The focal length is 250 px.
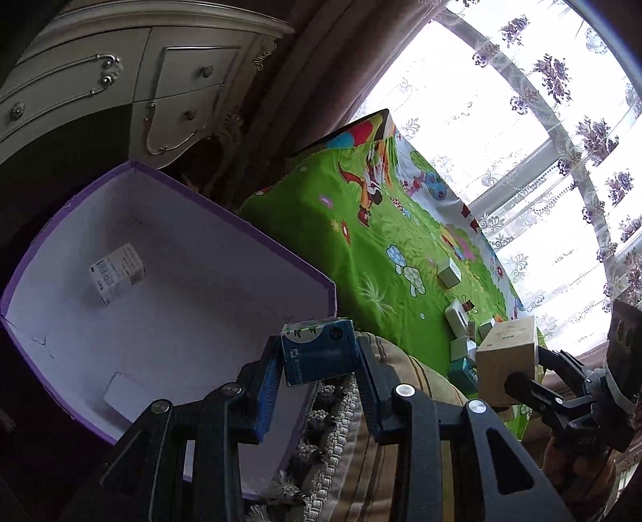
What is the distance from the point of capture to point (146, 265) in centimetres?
27.1

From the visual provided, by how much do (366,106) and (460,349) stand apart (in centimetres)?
74.2

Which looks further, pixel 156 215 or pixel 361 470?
pixel 156 215

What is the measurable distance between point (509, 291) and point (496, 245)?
0.580ft

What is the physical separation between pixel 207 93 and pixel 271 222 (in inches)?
16.15

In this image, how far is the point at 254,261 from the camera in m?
0.290

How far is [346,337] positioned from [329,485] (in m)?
0.120

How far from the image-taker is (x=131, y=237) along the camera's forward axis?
26.8cm

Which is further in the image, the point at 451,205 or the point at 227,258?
the point at 451,205

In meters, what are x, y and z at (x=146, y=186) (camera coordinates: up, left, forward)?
(0.109, 0.205, 0.231)

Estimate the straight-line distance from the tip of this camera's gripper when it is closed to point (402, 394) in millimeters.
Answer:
66

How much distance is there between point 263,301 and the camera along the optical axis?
30.7 cm

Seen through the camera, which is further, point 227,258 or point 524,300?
point 524,300

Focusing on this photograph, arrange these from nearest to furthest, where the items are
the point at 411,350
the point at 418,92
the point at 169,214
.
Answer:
the point at 169,214 < the point at 411,350 < the point at 418,92

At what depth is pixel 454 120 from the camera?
0.580 meters

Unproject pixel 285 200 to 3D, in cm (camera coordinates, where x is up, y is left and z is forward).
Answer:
(9.5, 3.8, 29.3)

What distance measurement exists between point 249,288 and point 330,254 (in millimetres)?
111

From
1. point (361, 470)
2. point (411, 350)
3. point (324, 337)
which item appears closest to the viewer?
point (324, 337)

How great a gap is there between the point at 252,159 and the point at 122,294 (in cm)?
60.3

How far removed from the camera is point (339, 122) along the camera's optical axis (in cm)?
60.0

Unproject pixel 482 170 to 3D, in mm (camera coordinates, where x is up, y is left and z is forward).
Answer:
(369, -573, 653)

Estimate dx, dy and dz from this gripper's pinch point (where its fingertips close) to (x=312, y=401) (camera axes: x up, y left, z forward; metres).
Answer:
(-0.083, 0.003, 0.084)

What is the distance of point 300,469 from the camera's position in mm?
154

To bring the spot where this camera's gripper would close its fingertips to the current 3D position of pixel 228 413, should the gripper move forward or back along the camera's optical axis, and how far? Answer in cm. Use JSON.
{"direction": "back", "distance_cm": 6.5}

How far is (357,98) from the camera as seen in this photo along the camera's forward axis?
556 mm

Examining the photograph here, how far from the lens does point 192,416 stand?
66 mm

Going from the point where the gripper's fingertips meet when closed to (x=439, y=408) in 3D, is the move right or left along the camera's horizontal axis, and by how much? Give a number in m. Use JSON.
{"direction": "right", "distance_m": 0.043}
